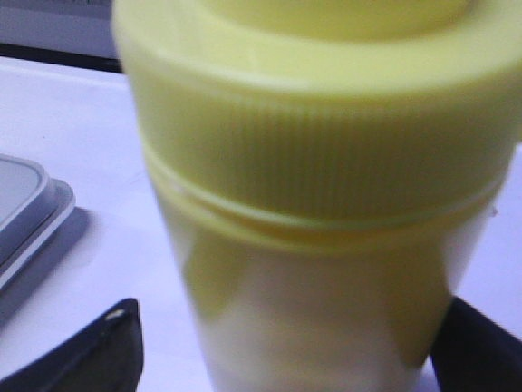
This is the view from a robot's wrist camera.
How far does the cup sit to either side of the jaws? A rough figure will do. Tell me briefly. 5 millimeters right.
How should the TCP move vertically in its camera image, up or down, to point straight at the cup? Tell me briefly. Looks like up.
